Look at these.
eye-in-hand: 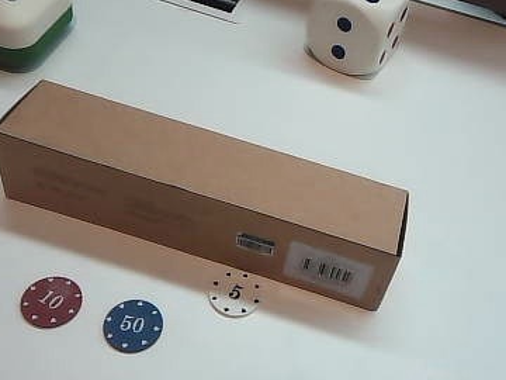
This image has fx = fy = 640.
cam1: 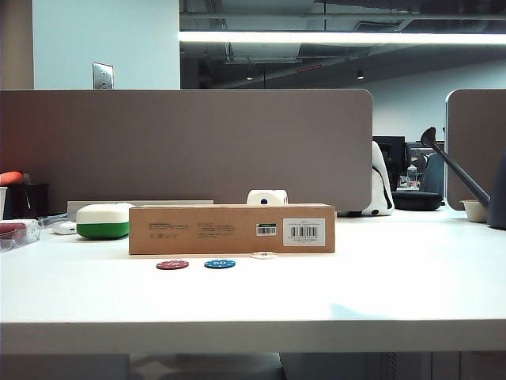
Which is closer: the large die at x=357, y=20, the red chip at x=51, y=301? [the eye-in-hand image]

The red chip

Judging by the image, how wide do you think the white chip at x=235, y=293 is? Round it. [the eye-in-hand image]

0.04 m

